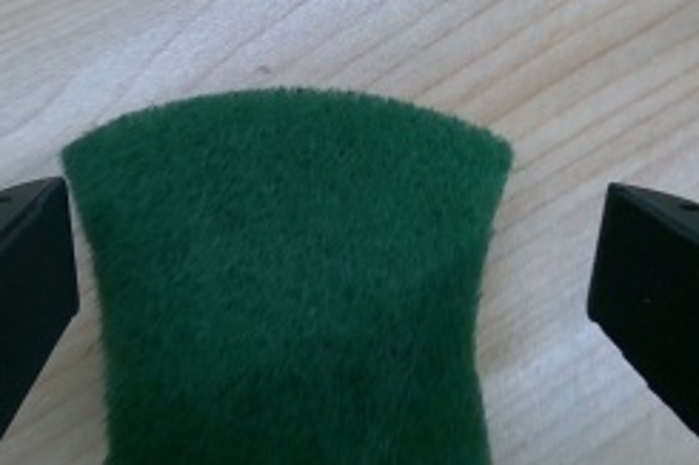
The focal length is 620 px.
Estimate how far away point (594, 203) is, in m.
0.130
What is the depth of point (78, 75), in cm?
13.4
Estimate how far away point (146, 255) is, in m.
0.100
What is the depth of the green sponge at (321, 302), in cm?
9.9
